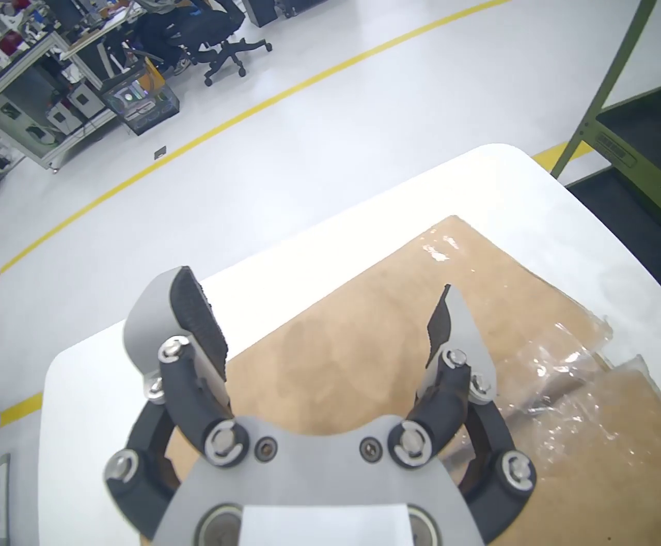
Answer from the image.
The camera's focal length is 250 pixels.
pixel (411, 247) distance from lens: 18.8 cm
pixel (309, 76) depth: 177.6 cm
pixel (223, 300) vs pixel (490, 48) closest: Pixel (223, 300)
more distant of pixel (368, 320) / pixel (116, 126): Pixel (116, 126)
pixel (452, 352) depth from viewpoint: 8.6 cm
